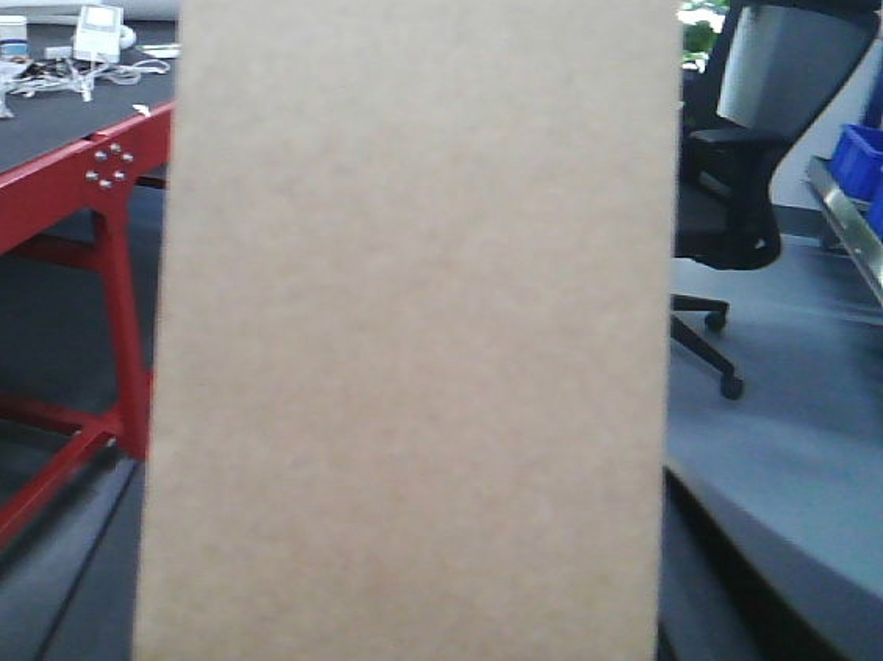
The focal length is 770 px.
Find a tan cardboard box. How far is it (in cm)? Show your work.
Position in the image: (416, 324)
Edges: (159, 313), (665, 334)
Size in pixels = √((665 − 159)² + (334 − 313)²) = 506 px
Actual size ≈ 5.0 cm
Distance = focal length × actual size ÷ size in pixels = 770 × 5.0 ÷ 506 = 7.6 cm
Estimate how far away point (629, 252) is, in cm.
7.7
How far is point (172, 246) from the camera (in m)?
0.077
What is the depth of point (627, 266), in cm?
7.7
